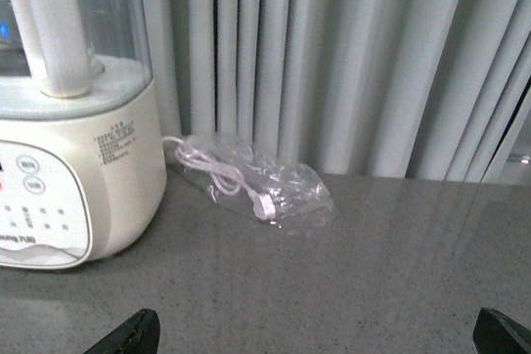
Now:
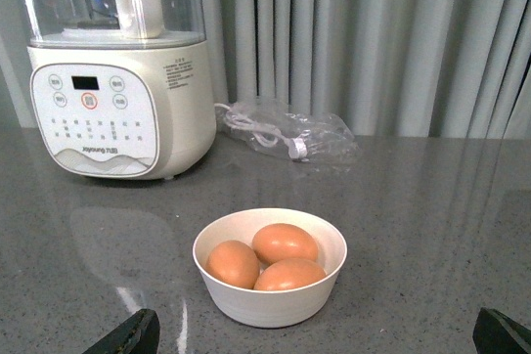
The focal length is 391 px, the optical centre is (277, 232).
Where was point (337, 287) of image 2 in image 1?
out of view
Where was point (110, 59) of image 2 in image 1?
[17, 133]
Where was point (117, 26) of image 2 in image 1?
[27, 73]
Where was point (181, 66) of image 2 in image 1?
[119, 132]
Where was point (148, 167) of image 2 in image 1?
[78, 258]
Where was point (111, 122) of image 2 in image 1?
[24, 208]
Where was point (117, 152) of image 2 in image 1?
[35, 241]
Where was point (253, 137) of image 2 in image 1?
[211, 182]
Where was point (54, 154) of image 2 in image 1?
out of view
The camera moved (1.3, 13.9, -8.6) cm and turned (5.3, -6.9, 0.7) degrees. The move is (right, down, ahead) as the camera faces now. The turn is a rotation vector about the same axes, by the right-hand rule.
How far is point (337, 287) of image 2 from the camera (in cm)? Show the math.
Same point in image 1: out of view, so can't triangulate
Estimated depth ≈ 33.0 cm
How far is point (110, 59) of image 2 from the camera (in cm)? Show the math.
Same point in image 1: (17, 133)
Lens distortion: small
With the camera's turn undone = (17, 133) rotated by (-5.3, 6.9, -0.7) degrees = (83, 179)
Disparity in y = 179 − 59 = 120 px
Pixels from centre = 179 − 232 = -53 px
Depth = (focal length × move down − pixels from centre × move ahead) / disparity = (391 × 13.9 − (-53) × (-8.6)) / 120 = (5434.9 − 455.8) / 120 = 4979.1 / 120 = 41.5 cm
